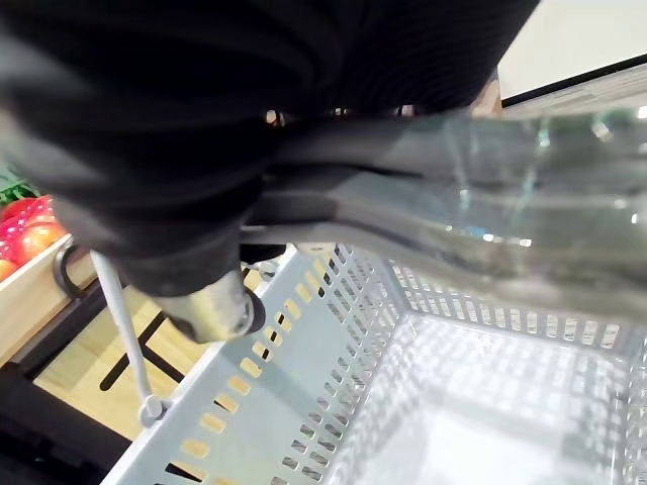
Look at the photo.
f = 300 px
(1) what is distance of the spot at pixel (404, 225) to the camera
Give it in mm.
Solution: around 71 millimeters
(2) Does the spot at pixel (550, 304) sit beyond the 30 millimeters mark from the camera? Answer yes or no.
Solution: yes
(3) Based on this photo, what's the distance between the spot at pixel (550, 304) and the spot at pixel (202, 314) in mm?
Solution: around 84 millimeters
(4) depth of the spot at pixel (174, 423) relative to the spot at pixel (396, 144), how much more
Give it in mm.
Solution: around 98 millimeters
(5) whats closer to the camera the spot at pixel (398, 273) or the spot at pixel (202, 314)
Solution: the spot at pixel (202, 314)
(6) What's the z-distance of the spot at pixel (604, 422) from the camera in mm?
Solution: around 237 millimeters
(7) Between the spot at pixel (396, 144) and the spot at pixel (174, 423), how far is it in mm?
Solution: around 180 millimeters
